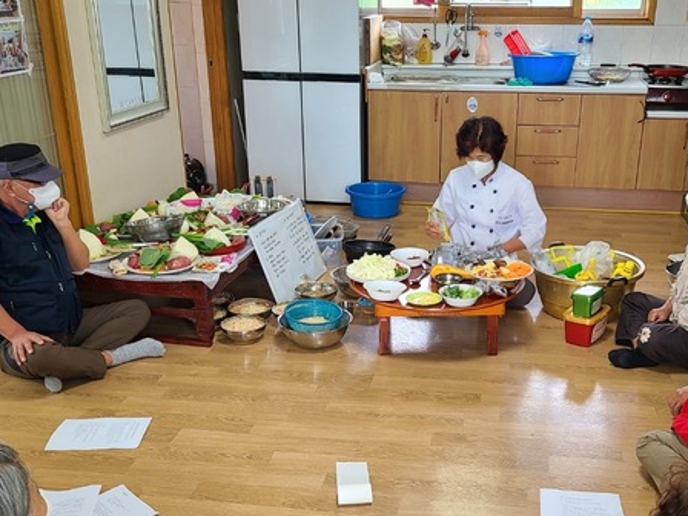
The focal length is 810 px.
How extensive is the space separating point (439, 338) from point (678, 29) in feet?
11.4

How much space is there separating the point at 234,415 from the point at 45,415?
722mm

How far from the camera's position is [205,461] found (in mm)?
2829

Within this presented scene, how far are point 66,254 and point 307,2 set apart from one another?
290cm

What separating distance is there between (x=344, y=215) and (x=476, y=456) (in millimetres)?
3267

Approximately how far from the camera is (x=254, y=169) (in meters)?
6.21

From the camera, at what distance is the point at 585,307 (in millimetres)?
3585

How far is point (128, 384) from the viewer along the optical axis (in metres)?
3.40

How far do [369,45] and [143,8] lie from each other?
1891mm

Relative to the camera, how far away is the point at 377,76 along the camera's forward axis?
5.92 m

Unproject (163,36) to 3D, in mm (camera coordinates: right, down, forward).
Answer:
(-1031, -1271, 4835)

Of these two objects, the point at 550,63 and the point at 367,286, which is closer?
the point at 367,286

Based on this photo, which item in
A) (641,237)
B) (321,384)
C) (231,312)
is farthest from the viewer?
(641,237)

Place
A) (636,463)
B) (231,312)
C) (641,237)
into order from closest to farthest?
(636,463)
(231,312)
(641,237)

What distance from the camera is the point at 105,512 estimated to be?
2.54 m

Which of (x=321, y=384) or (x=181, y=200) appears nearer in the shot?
(x=321, y=384)

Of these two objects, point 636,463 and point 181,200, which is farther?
point 181,200

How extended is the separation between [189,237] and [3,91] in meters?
1.03

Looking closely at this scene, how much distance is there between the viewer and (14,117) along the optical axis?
11.9ft

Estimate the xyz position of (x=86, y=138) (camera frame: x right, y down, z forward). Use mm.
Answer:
(-1247, -574, 4088)

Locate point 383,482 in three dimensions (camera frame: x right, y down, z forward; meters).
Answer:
(0.13, 0.75, 2.66)

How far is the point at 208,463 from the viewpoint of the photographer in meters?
2.82

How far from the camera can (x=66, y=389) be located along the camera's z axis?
11.0 ft
